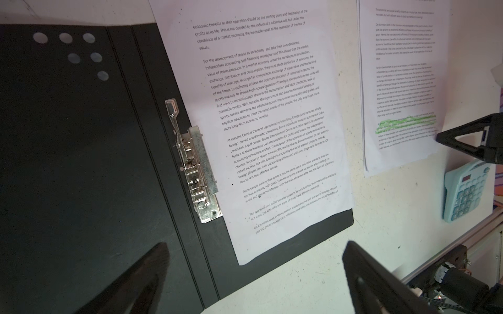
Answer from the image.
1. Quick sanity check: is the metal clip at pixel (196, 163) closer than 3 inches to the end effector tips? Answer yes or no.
no
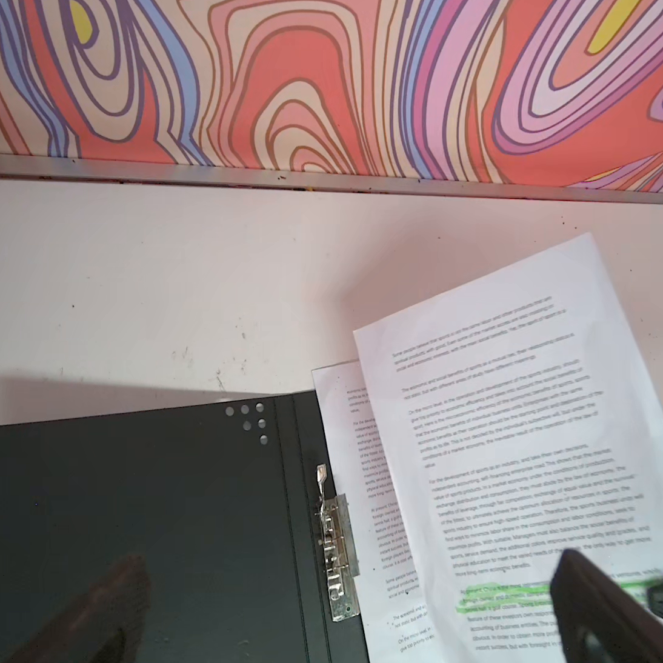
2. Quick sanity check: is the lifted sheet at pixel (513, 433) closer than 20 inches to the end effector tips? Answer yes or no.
yes
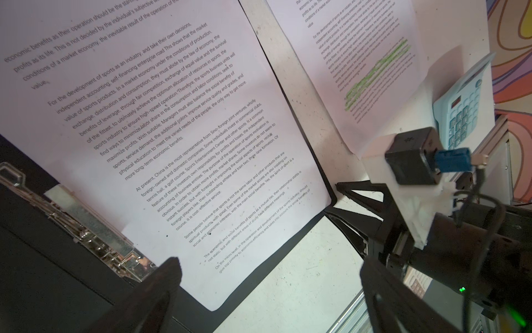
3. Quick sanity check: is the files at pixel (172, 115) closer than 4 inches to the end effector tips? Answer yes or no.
no
